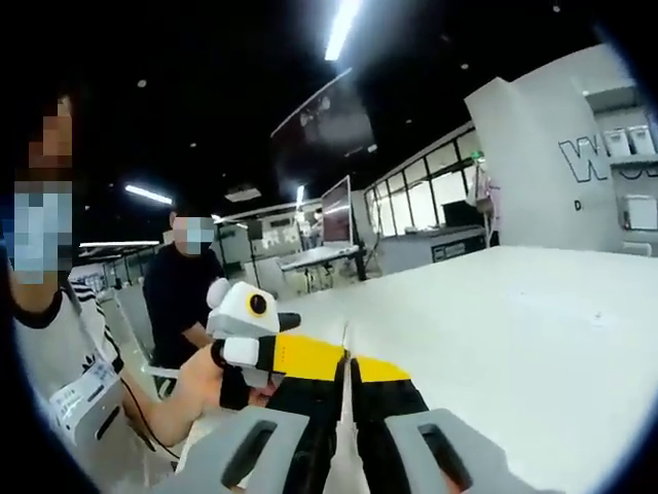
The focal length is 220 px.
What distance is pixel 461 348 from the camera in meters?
0.266

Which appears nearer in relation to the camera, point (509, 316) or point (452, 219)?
point (509, 316)

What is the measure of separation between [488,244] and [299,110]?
292.1cm

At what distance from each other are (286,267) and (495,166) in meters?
3.169

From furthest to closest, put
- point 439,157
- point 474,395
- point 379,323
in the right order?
point 439,157
point 379,323
point 474,395

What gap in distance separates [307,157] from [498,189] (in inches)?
112.43

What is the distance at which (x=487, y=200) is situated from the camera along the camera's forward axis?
7.907 feet

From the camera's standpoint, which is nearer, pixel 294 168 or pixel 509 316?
pixel 509 316

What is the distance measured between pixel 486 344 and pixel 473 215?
3.555m

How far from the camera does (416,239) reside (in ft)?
8.520

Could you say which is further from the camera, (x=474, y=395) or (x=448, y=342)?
(x=448, y=342)

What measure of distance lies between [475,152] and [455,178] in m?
0.778

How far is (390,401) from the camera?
0.226 ft

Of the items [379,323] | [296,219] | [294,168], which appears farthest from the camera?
[296,219]

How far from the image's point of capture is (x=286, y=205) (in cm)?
527.4

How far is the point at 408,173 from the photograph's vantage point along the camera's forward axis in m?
5.005

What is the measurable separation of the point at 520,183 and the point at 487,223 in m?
0.795

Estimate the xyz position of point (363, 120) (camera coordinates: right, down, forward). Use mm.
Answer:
(70, -432, 592)

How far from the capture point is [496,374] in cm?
18.4

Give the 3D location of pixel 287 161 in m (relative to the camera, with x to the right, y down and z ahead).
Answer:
(-0.250, -0.446, 0.920)

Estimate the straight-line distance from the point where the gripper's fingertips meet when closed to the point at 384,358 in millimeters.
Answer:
201

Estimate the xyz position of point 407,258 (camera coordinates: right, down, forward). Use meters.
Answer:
(0.893, 0.023, 2.841)

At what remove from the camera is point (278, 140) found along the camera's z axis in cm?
93.6

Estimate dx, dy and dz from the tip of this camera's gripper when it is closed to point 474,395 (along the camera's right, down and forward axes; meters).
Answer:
(0.133, 0.095, 0.040)

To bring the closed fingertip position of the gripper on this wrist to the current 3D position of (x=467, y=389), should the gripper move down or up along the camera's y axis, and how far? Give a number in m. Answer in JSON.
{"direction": "down", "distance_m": 0.093}

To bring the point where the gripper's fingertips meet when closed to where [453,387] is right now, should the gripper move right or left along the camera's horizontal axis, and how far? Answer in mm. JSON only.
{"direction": "right", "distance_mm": 118}

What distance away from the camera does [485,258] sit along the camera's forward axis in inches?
30.28
